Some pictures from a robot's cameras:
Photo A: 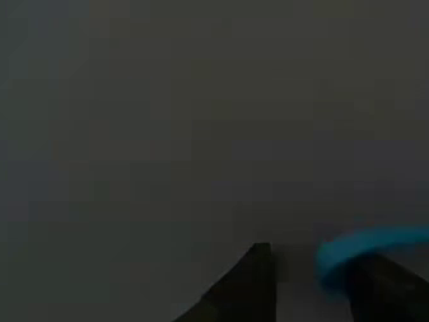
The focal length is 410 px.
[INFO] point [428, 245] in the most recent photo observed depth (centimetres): 11
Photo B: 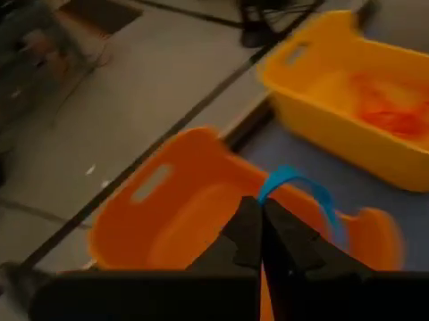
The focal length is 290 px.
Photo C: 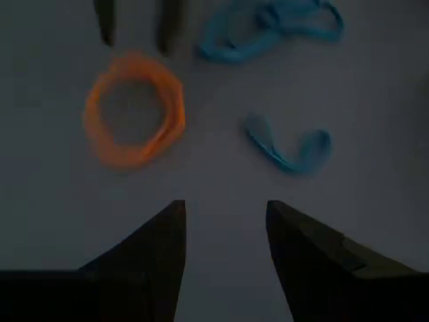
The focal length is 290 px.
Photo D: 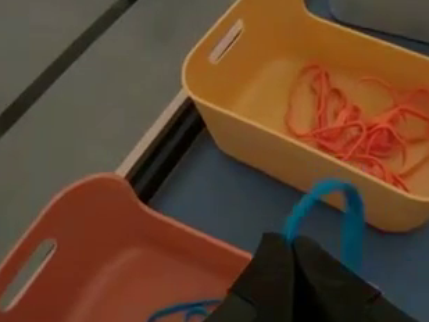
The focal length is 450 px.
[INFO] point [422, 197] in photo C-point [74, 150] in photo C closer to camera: point [74, 150] in photo C
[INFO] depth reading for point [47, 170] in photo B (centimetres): 191
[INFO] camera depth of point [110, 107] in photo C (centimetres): 18
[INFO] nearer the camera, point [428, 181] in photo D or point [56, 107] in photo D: point [428, 181] in photo D
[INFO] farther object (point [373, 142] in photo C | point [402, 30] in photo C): point [402, 30] in photo C
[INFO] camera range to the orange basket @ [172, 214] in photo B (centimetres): 31
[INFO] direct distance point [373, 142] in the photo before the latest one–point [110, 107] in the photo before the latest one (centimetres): 18
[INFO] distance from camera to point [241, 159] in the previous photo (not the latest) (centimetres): 18
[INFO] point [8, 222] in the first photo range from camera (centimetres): 13
